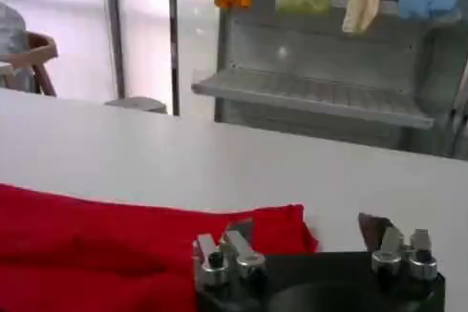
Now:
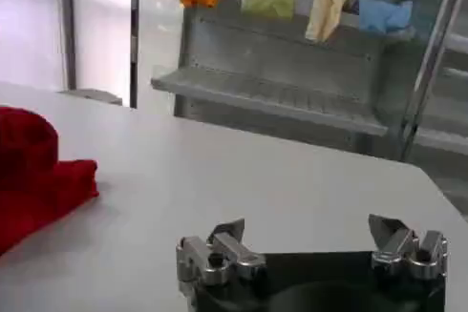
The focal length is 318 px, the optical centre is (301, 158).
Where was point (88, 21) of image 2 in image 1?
[133, 32]
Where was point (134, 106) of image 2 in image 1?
[176, 112]
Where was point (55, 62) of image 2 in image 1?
[106, 74]
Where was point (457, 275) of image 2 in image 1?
out of view
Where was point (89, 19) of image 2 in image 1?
[133, 30]
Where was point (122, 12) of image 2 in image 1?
[162, 22]
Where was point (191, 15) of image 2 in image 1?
[227, 17]
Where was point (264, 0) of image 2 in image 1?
out of view
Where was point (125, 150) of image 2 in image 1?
[167, 160]
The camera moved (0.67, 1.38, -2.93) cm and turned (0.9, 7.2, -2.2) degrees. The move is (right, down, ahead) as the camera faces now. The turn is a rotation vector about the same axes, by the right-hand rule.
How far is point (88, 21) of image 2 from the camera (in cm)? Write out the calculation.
In image 1: (133, 32)
Lens distortion: small
Corrected for the turn = (133, 32) rotated by (-0.9, -7.2, 2.2) degrees = (85, 21)
Parallax in x = 85 - 88 = -3 px, too small to triangulate
Depth by eye ≈ 164.2 cm
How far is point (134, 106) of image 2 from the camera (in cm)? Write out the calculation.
In image 1: (176, 112)
Lens distortion: small
Corrected for the turn = (176, 112) rotated by (-0.9, -7.2, 2.2) degrees = (130, 109)
Parallax in x = 130 - 134 = -4 px, too small to triangulate
Depth by eye ≈ 109.5 cm
